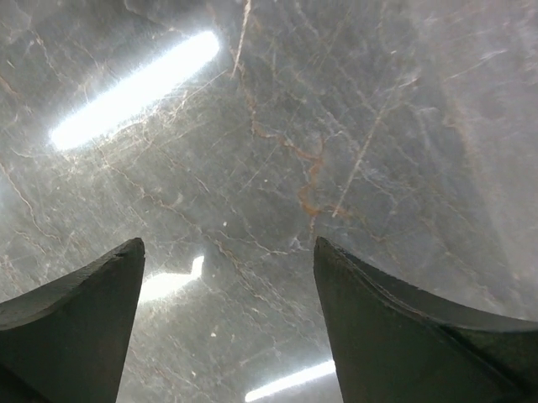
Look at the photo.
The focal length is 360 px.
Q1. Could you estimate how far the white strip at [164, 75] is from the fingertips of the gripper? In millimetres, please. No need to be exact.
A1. approx. 97mm

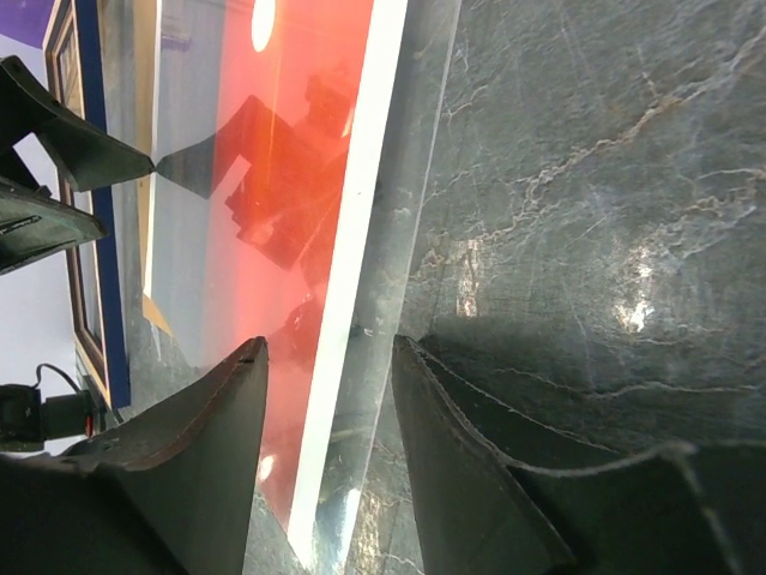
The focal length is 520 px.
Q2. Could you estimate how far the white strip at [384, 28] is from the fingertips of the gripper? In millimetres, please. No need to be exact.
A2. approx. 92mm

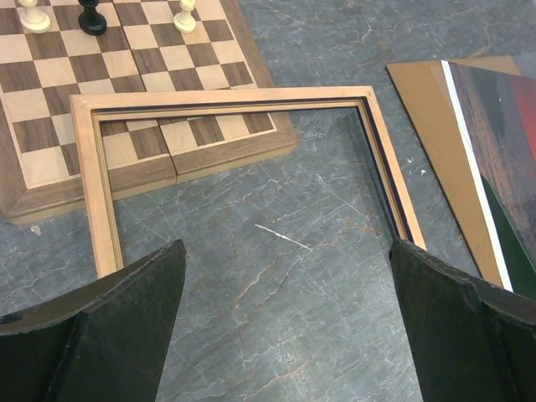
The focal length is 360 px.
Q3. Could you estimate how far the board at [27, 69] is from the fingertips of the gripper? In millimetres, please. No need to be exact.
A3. approx. 339mm

